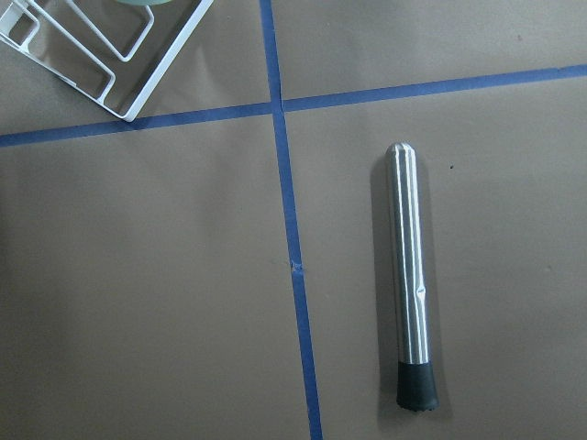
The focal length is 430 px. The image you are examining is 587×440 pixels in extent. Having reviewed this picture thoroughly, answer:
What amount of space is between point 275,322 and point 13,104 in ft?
0.93

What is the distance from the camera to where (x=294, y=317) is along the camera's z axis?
0.35 metres

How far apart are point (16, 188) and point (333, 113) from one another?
27.1cm

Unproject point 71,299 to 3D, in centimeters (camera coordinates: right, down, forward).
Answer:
(-18.4, 6.4, 35.4)

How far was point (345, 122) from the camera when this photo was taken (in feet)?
1.16

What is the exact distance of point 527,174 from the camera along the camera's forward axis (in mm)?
350

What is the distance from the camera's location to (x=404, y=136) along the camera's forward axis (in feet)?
1.15

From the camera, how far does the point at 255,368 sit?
35.2cm

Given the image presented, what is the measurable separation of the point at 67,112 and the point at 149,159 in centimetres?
8.0

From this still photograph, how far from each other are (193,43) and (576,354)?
0.41m

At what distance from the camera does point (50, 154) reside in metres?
0.35

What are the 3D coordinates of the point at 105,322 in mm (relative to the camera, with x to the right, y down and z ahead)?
(-156, 83, 353)

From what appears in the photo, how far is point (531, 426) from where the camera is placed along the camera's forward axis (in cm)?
35.0

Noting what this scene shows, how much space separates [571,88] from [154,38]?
346 mm

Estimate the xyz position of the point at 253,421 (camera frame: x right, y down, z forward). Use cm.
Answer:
(-3.3, 16.4, 35.2)

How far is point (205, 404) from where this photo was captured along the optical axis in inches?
13.87

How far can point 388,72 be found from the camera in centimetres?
35.2

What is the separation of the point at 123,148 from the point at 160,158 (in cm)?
3.2
